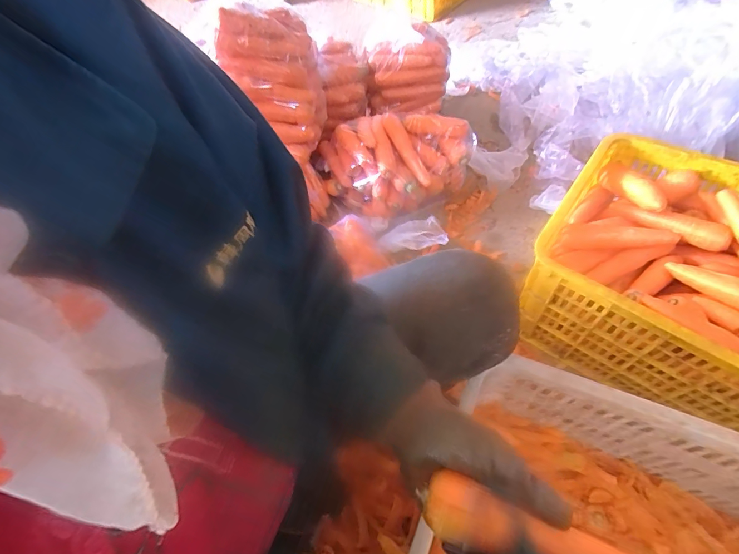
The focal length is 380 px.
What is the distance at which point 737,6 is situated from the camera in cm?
112.7

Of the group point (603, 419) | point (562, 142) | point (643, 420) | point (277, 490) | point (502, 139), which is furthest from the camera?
point (502, 139)

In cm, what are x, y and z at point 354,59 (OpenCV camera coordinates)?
(-4.4, -64.4, 112.3)

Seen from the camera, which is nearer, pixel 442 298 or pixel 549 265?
pixel 442 298

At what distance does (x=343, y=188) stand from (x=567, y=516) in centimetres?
94.4

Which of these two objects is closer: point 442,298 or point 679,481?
point 442,298

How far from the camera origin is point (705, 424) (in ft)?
1.468

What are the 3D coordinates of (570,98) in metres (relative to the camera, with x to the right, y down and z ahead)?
(0.578, -0.514, 1.090)

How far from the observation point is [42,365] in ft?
0.337

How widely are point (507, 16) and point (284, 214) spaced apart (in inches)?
75.64

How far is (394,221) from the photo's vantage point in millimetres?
1095

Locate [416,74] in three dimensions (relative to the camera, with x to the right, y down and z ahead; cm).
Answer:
(14.0, -60.2, 112.8)

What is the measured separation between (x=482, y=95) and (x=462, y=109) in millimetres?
90

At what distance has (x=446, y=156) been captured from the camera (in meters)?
0.983

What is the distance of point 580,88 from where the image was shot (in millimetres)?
1204

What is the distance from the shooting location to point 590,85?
118.7 centimetres

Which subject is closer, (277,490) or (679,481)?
(277,490)

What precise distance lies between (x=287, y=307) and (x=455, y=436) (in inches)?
6.14

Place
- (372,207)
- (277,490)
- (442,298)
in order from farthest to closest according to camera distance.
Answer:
(372,207), (442,298), (277,490)

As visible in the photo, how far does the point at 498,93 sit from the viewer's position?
1327 mm

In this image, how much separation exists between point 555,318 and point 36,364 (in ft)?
2.530

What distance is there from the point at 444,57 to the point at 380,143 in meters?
0.351

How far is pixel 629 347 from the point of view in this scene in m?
0.649
